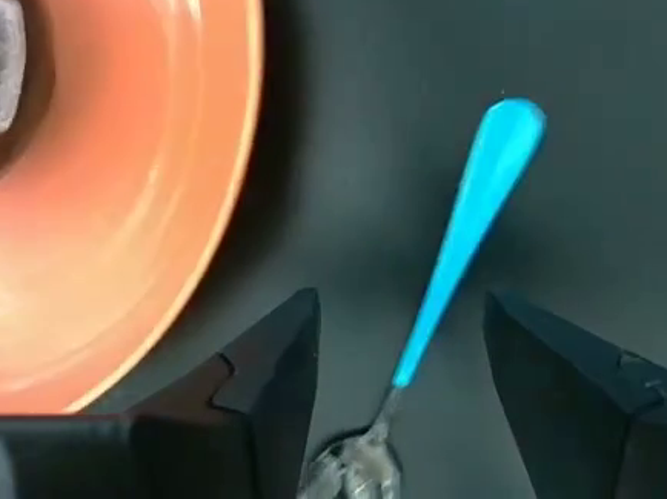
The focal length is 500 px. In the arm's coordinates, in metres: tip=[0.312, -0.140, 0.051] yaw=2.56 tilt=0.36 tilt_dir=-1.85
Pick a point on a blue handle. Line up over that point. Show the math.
Blue handle: pixel (471, 223)
Spot straight below the gripper: (410, 282)
Error right in the picture ~ 0.020 m
Error up in the picture ~ 0.020 m
Picture right, in the arm's axes = (cos(yaw), sin(yaw)) = (cos(2.56), sin(2.56)) = (-0.836, 0.549)
Picture up, in the arm's axes = (-sin(yaw), cos(yaw)) = (-0.549, -0.836)
Move = error right * picture right + error up * picture up = 0.020 * (-0.836, 0.549) + 0.020 * (-0.549, -0.836) = (-0.028, -0.006) m
Goal = tip + move = (0.312, -0.140) + (-0.028, -0.006) = (0.284, -0.146) m
Distance to move = sqrt((-0.028)**2 + (-0.006)**2) = 0.029 m
Lined up before the move (within 0.02 m)? 0.029 >= 0.02, so no
